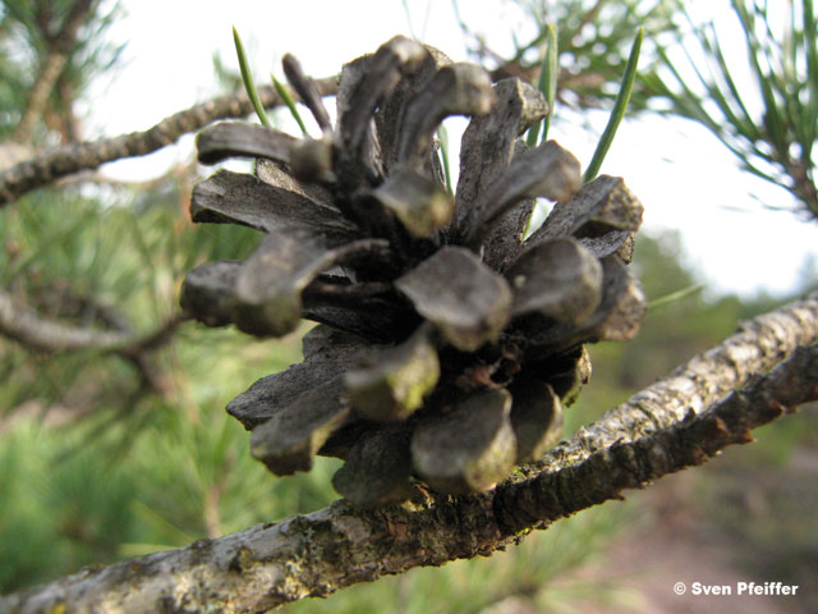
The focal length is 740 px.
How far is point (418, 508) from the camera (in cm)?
7.1
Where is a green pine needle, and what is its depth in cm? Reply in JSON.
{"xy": [616, 110], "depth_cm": 8.0}
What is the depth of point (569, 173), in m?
0.06
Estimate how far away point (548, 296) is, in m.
0.06
